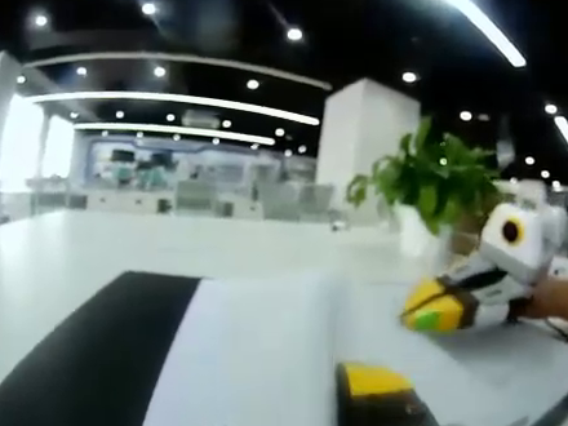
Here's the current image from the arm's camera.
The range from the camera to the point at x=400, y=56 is 8.2ft.
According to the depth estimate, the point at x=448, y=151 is 1.5ft from the camera.
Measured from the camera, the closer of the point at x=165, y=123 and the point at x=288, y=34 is the point at x=288, y=34.
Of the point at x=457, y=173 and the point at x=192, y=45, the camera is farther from the point at x=192, y=45.
